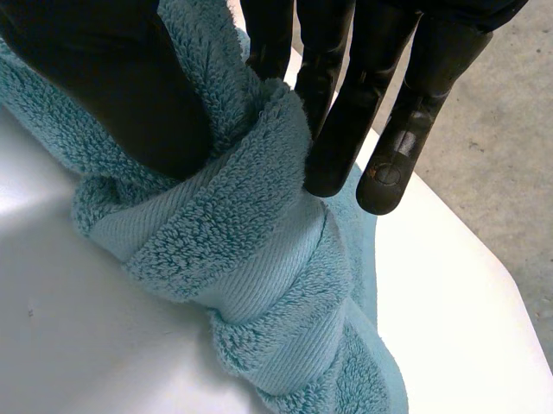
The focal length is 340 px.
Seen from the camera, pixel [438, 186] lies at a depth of 66 centimeters.
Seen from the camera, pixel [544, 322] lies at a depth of 66 centimeters.
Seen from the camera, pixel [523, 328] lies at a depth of 48 centimeters.
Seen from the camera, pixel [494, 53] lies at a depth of 55 centimeters.
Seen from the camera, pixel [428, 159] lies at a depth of 65 centimeters.
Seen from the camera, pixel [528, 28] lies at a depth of 53 centimeters.
